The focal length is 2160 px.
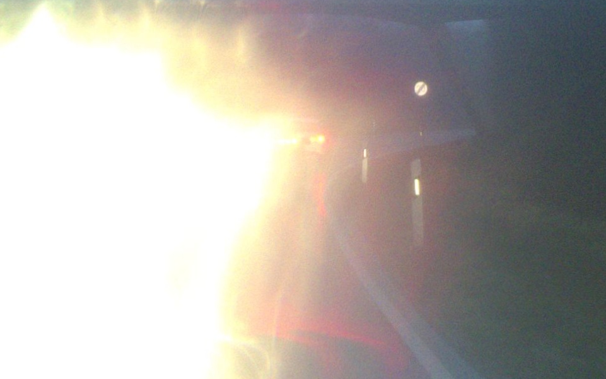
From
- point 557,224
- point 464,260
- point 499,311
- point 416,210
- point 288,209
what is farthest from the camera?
point 288,209

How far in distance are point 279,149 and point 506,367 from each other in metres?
23.7

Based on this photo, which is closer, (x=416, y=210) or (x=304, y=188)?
(x=416, y=210)

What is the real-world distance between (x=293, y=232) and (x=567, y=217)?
21.7 feet

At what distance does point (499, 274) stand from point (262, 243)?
16.9m

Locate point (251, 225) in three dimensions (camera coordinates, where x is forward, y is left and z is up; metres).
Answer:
(37.63, 0.91, -0.62)

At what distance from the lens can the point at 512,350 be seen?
609 inches

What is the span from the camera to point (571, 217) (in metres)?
32.1

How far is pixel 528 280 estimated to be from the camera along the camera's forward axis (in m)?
20.4

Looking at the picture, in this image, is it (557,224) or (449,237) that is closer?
(449,237)

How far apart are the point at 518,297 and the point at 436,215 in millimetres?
6754

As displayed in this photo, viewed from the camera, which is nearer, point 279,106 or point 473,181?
point 473,181

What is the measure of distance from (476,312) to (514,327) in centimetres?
173

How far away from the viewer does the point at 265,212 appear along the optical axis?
37.4 metres

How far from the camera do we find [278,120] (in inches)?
1474

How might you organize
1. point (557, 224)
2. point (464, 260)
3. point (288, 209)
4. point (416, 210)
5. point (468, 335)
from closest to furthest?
point (468, 335) → point (464, 260) → point (416, 210) → point (557, 224) → point (288, 209)

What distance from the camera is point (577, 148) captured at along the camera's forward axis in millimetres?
45276

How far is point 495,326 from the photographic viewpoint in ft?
53.1

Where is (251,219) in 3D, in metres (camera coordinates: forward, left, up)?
(37.50, 0.89, -0.51)

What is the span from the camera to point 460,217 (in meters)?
26.0

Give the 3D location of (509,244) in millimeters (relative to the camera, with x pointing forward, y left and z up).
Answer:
(25825, -2450, -650)

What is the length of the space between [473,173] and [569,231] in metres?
4.11

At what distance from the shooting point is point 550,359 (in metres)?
14.5
